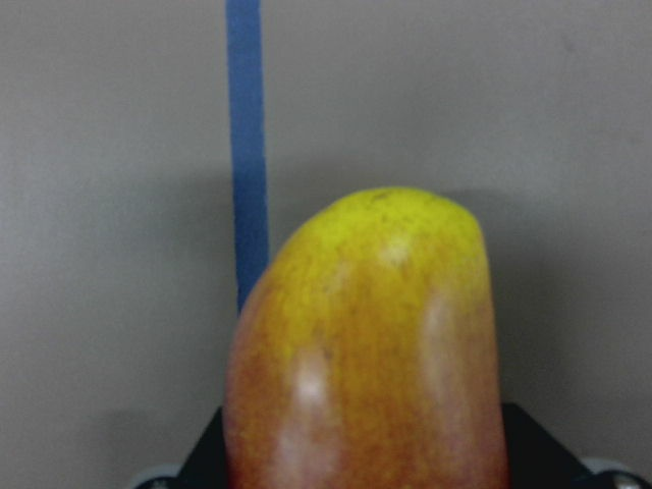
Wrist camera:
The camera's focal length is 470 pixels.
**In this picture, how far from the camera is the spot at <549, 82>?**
13.1 cm

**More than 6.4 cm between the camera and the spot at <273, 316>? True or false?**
true

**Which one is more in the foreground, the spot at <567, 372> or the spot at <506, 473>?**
the spot at <506, 473>

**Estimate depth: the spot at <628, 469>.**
13.9 cm

